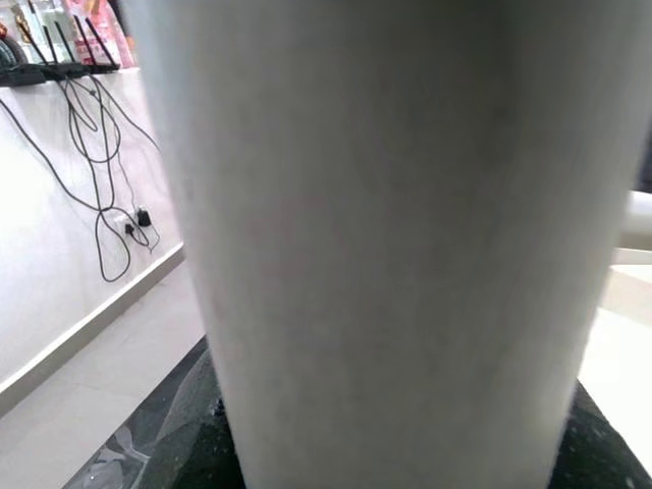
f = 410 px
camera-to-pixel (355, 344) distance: 1.9 in
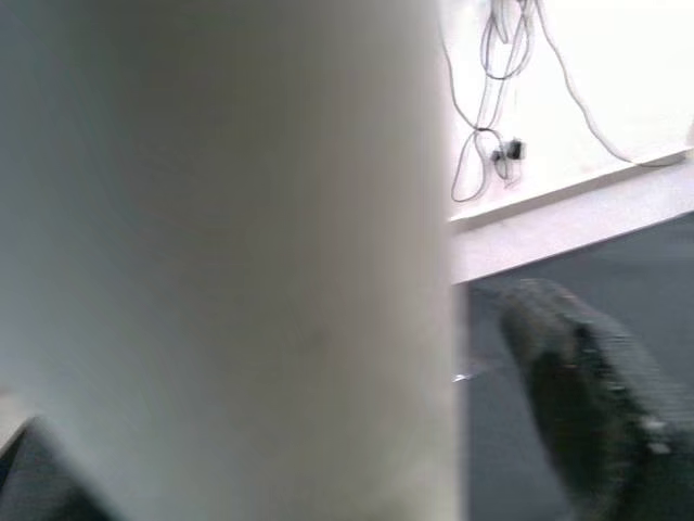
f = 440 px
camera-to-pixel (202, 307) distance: 2.1 in
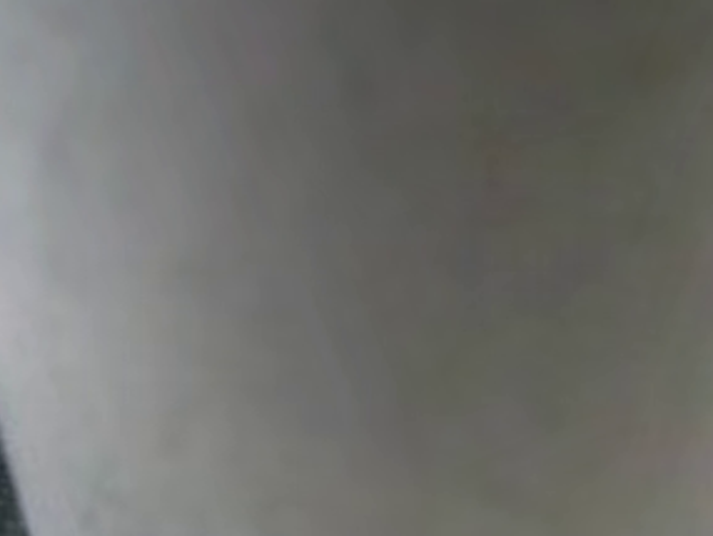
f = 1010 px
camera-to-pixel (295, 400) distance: 1.9 in
